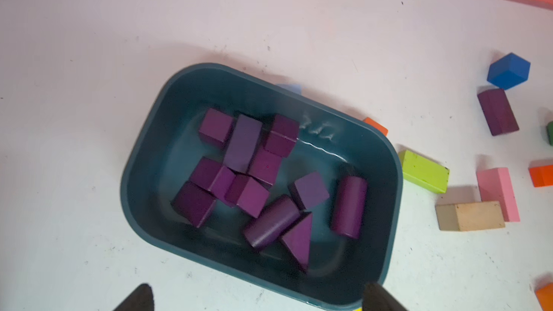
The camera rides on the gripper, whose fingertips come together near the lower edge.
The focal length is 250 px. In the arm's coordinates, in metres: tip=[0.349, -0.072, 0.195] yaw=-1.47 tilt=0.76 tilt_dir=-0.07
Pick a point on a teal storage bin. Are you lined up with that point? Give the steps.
Teal storage bin: at (340, 148)
Spot straight below the gripper: (235, 262)
Gap right in the picture ~ 0.125 m
Gap up in the picture ~ 0.111 m
Picture right, in the arm's axes = (cos(yaw), sin(yaw)) = (cos(-1.47), sin(-1.47)) = (0.101, -0.995)
Picture up, in the arm's axes = (-sin(yaw), cos(yaw)) = (0.995, 0.101)
Move = gap right * picture right + gap up * picture up = 0.125 * (0.101, -0.995) + 0.111 * (0.995, 0.101) = (0.123, -0.113) m
Goal = tip + move = (0.349, -0.072) + (0.123, -0.113) = (0.472, -0.185) m
Length of the move = sqrt(0.123**2 + (-0.113)**2) = 0.167 m
Lined up (within 0.02 m)? 0.167 >= 0.02, so no
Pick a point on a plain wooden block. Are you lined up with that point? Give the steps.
Plain wooden block: at (470, 215)
Spot straight below the gripper: (235, 262)
Gap right in the picture ~ 0.265 m
Gap up in the picture ~ 0.039 m
Picture right, in the arm's axes = (cos(yaw), sin(yaw)) = (cos(-1.47), sin(-1.47)) = (0.101, -0.995)
Picture up, in the arm's axes = (-sin(yaw), cos(yaw)) = (0.995, 0.101)
Move = gap right * picture right + gap up * picture up = 0.265 * (0.101, -0.995) + 0.039 * (0.995, 0.101) = (0.066, -0.260) m
Goal = tip + move = (0.349, -0.072) + (0.066, -0.260) = (0.415, -0.332) m
Length of the move = sqrt(0.066**2 + (-0.260)**2) = 0.268 m
Lined up (within 0.02 m)? 0.268 >= 0.02, so no
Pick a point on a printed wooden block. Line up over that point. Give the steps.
Printed wooden block: at (422, 172)
Spot straight below the gripper: (235, 262)
Gap right in the picture ~ 0.227 m
Gap up in the picture ~ 0.087 m
Picture right, in the arm's axes = (cos(yaw), sin(yaw)) = (cos(-1.47), sin(-1.47)) = (0.101, -0.995)
Picture up, in the arm's axes = (-sin(yaw), cos(yaw)) = (0.995, 0.101)
Move = gap right * picture right + gap up * picture up = 0.227 * (0.101, -0.995) + 0.087 * (0.995, 0.101) = (0.109, -0.217) m
Goal = tip + move = (0.349, -0.072) + (0.109, -0.217) = (0.458, -0.289) m
Length of the move = sqrt(0.109**2 + (-0.217)**2) = 0.243 m
Lined up before the move (within 0.02 m)? 0.243 >= 0.02, so no
